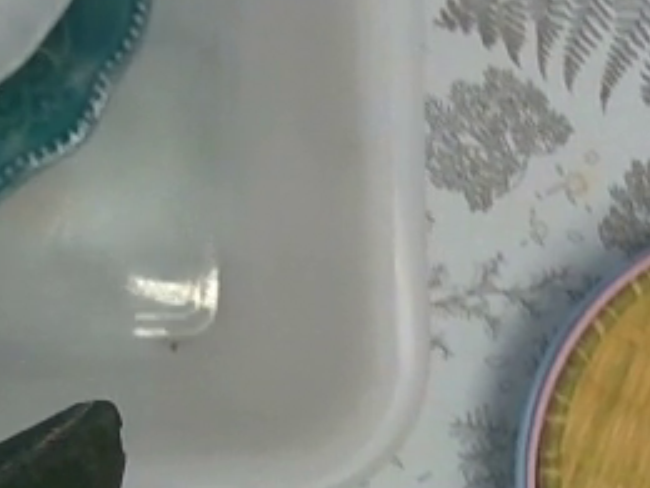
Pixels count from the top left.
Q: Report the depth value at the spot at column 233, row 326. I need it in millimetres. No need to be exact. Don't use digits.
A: Three hundred seventy-one millimetres
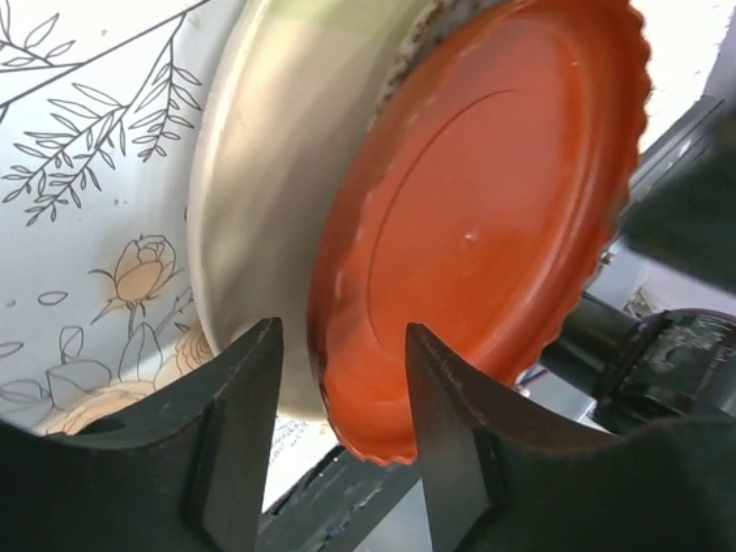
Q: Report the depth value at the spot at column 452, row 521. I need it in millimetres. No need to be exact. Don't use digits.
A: Seventy-nine millimetres
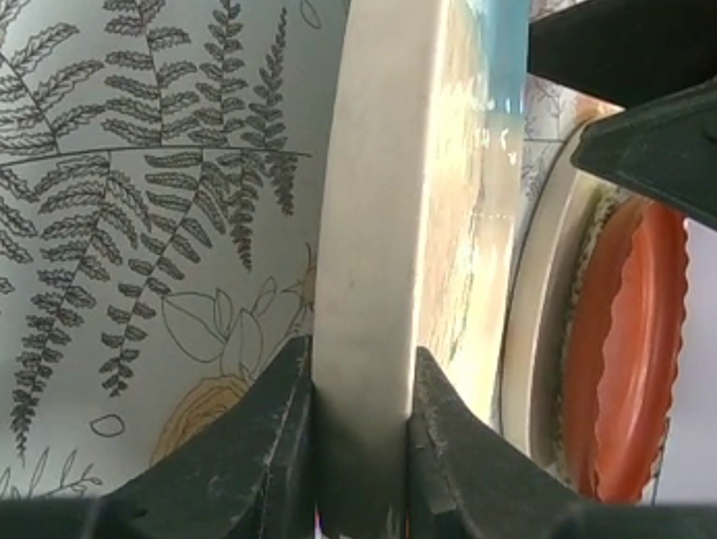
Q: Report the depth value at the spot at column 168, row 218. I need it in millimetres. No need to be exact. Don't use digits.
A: One hundred sixty-seven millimetres
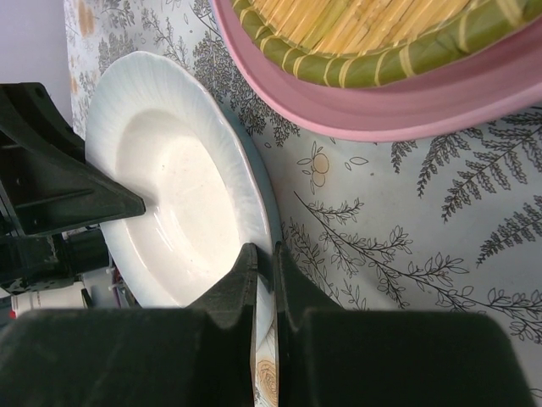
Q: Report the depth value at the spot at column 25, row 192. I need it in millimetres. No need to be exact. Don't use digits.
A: Two hundred twenty-two millimetres
